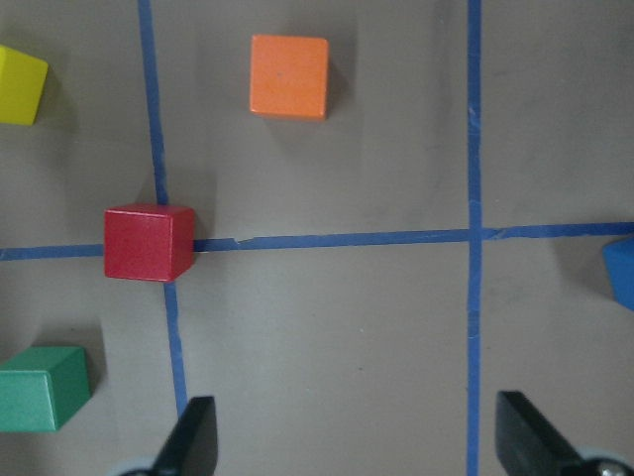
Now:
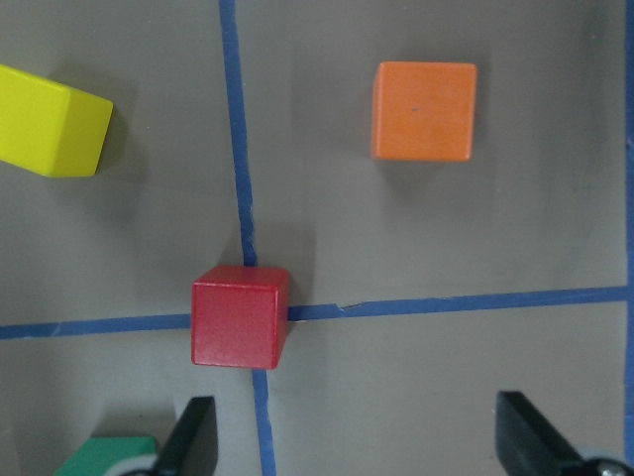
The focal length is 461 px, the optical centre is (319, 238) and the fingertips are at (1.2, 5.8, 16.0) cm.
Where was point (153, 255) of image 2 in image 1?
[81, 193]
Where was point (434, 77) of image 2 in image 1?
[293, 49]
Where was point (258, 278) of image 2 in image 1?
[162, 210]
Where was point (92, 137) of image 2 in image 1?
[29, 92]
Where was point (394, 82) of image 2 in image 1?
[263, 52]
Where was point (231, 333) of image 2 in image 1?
[136, 253]
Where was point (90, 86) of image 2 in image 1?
[28, 49]
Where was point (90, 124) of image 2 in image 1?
[27, 80]
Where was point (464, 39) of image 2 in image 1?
[336, 19]
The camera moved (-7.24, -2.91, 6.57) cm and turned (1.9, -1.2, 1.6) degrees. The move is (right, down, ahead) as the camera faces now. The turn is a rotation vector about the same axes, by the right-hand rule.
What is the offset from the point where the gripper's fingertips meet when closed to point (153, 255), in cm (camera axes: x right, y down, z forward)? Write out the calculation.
Match in image 1: (81, 193)
Lens distortion: small
Corrected for the turn = (81, 193) rotated by (-1.9, 1.2, -1.6) degrees = (93, 215)
Parallax in x = 93 - 153 = -60 px
Pixels from centre = 93 - 319 = -226 px
Depth = (focal length · move right - pixels from centre · move ahead) / parallax = (461 · (-7.24) - (-226) · 6.57) / (-60) = (-3337.64 - (-1484.82)) / (-60) = -1852.82 / (-60) = 30.9 cm
Right of the camera = (x - centre x) · depth / focal length = (153 - 319) · 30.9 / 461 = -11.1 cm
Down from the camera = (y - centre y) · depth / focal length = (255 - 238) · 30.9 / 461 = 1.1 cm
From the fingertips = (right, down, depth) - fingertips = (-11.1, 1.1, 30.9) - (1.2, 5.8, 16.0) = (-12.3, -4.7, 14.9) cm
Would the fingertips close on that exact spot? no
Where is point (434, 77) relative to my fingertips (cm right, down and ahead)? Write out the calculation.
Match in image 1: (293, 49)
Lens distortion: small
Corrected for the turn = (293, 49) rotated by (-1.9, 1.2, -1.6) degrees = (298, 67)
Parallax in x = 298 - 434 = -136 px
Pixels from centre = 298 - 319 = -21 px
Depth = (focal length · move right - pixels from centre · move ahead) / parallax = (461 · (-7.24) - (-21) · 6.57) / (-136) = (-3337.64 - (-137.97)) / (-136) = -3199.67 / (-136) = 23.5 cm
Right of the camera = (x - centre x) · depth / focal length = (434 - 319) · 23.5 / 461 = 5.9 cm
Down from the camera = (y - centre y) · depth / focal length = (77 - 238) · 23.5 / 461 = -8.2 cm
From the fingertips = (right, down, depth) - fingertips = (5.9, -8.2, 23.5) - (1.2, 5.8, 16.0) = (4.7, -14.0, 7.5) cm
Would the fingertips close on that exact spot? no
